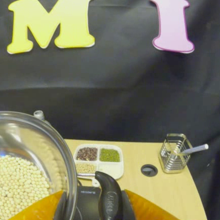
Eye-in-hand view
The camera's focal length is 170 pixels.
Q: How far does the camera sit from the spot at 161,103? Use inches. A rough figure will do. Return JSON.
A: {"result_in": 27}
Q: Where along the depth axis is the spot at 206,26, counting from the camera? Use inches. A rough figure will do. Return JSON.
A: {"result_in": 20}
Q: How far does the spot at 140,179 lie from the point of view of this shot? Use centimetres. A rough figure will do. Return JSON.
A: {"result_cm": 43}
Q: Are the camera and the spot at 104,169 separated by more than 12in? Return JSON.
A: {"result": true}
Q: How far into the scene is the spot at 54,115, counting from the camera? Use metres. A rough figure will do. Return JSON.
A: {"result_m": 0.70}
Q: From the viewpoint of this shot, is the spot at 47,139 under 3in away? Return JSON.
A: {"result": false}
